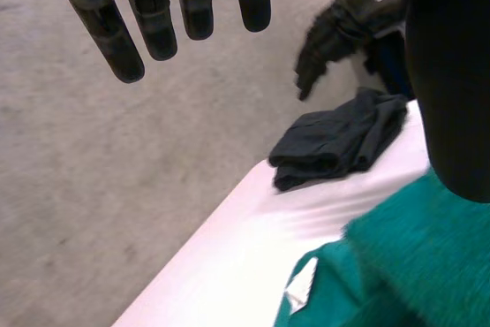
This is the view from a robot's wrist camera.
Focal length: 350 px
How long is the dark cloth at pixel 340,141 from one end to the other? about 25.3 cm
